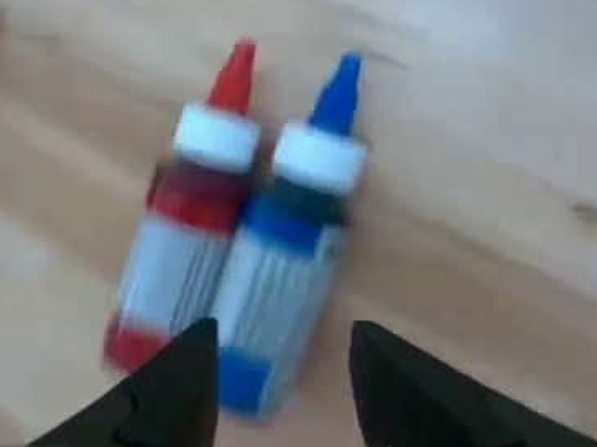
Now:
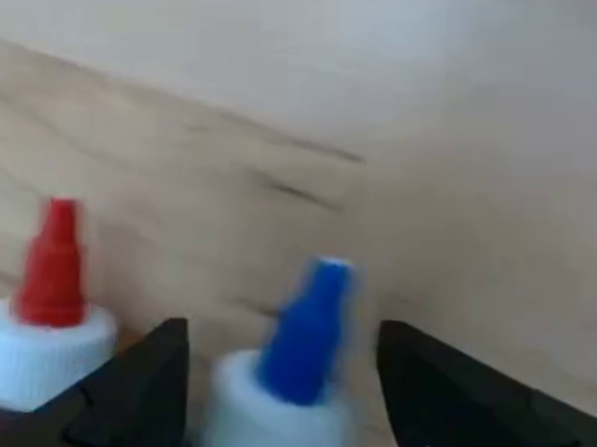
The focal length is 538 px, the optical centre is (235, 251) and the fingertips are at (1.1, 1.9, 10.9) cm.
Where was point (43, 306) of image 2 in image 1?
[229, 103]
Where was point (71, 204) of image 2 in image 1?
[251, 48]
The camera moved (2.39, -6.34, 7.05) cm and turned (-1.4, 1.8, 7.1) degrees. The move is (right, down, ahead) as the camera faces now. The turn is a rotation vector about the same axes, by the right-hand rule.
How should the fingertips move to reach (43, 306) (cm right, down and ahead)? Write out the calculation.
Same point in image 1: (229, 103)
Lens distortion: small
Without the rotation = (229, 103) rotated by (1.4, -1.8, -7.1) degrees = (193, 92)
Shift in y = 92 - 306 = -214 px
Pixels from centre = 92 - 251 = -159 px
Depth = (focal length * move down - pixels from centre * move ahead) / shift = (538 * (-6.34) - (-159) * 7.05) / (-214) = (-3410.92 - (-1120.95)) / (-214) = -2289.97 / (-214) = 10.7 cm
Right of the camera = (x - centre x) * depth / focal length = (43 - 235) * 10.7 / 538 = -3.8 cm
Down from the camera = (y - centre y) * depth / focal length = (306 - 251) * 10.7 / 538 = 1.1 cm
Offset = (right, down, depth) - fingertips = (-3.8, 1.1, 10.7) - (1.1, 1.9, 10.9) = (-4.9, -0.8, -0.2) cm
If I closed now, would that point be between the fingertips? maybe
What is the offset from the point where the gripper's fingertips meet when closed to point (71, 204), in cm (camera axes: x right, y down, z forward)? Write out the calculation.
Same point in image 1: (251, 48)
Lens distortion: small
Without the rotation = (251, 48) rotated by (1.4, -1.8, -7.1) degrees = (208, 33)
Shift in y = 33 - 204 = -171 px
Pixels from centre = 33 - 251 = -218 px
Depth = (focal length * move down - pixels from centre * move ahead) / shift = (538 * (-6.34) - (-218) * 7.05) / (-171) = (-3410.92 - (-1536.9)) / (-171) = -1874.02 / (-171) = 11.0 cm
Right of the camera = (x - centre x) * depth / focal length = (71 - 235) * 11.0 / 538 = -3.4 cm
Down from the camera = (y - centre y) * depth / focal length = (204 - 251) * 11.0 / 538 = -1.0 cm
Offset = (right, down, depth) - fingertips = (-3.4, -1.0, 11.0) - (1.1, 1.9, 10.9) = (-4.5, -2.9, 0.1) cm
If I closed now, would that point be between the fingertips? no
